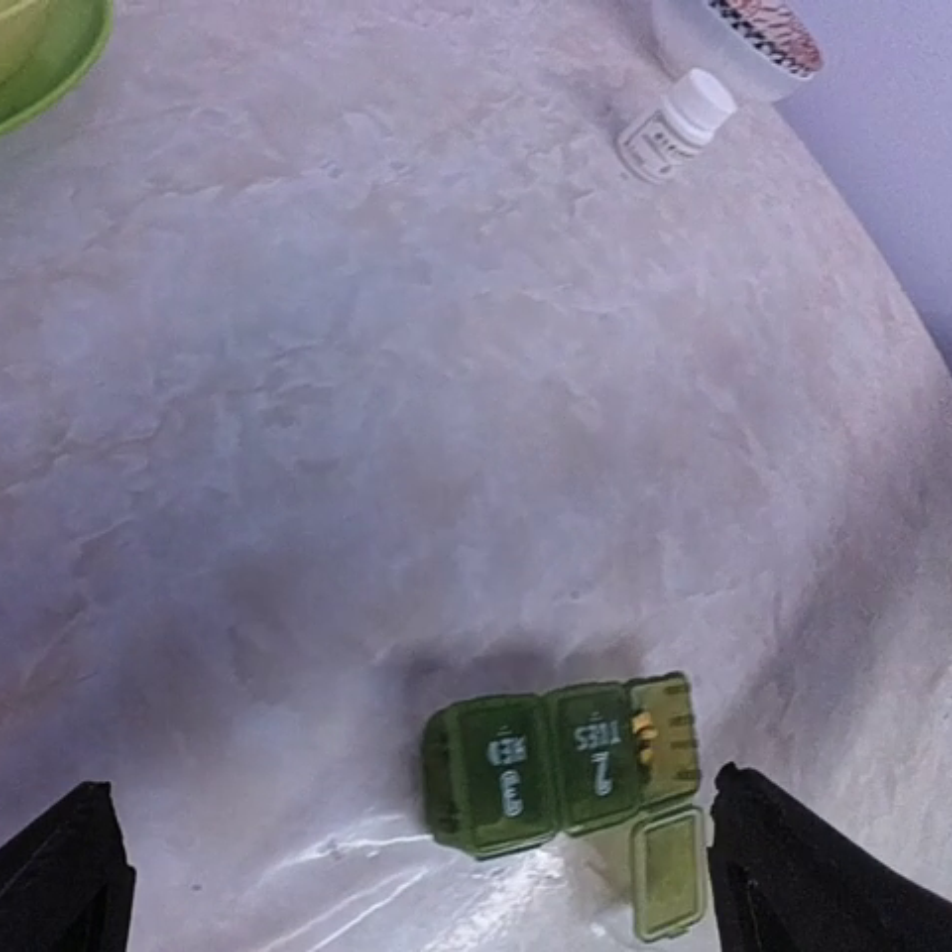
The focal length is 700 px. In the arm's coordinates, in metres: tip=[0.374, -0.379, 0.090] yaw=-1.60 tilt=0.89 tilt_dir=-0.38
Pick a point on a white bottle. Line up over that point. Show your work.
White bottle: pixel (695, 108)
Spot straight below the gripper: (290, 785)
Error right in the picture ≈ 0.158 m
Error up in the picture ≈ 0.270 m
Picture right, in the arm's axes = (cos(yaw), sin(yaw)) = (cos(-1.60), sin(-1.60)) = (-0.029, -1.000)
Picture up, in the arm's axes = (-sin(yaw), cos(yaw)) = (1.000, -0.029)
Move = error right × picture right + error up × picture up = 0.158 × (-0.029, -1.000) + 0.270 × (1.000, -0.029) = (0.265, -0.166) m
New position = tip + move = (0.374, -0.379) + (0.265, -0.166) = (0.639, -0.545) m
Length of the move = √(0.265² + (-0.166)²) = 0.313 m
Lined up before moving (within 0.02 m)? 0.313 ≥ 0.02, so no
